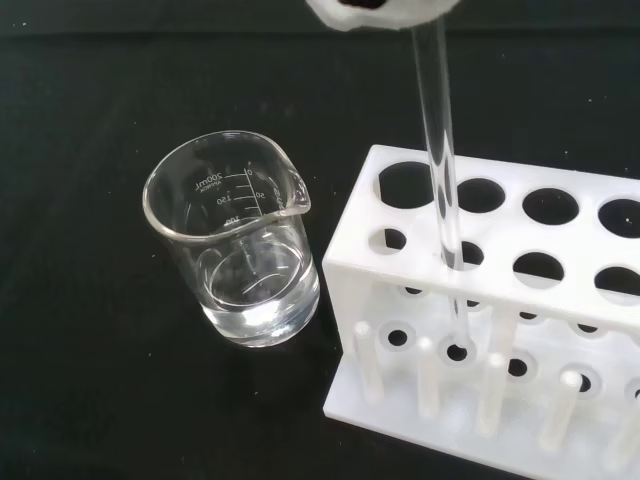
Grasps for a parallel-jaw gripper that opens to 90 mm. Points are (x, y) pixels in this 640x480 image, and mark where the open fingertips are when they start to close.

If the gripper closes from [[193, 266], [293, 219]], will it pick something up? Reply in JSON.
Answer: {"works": false, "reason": "too_narrow"}

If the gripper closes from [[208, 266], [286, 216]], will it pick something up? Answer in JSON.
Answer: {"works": false, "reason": "too_narrow"}

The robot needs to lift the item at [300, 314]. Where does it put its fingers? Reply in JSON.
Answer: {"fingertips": [[143, 259], [320, 188]]}

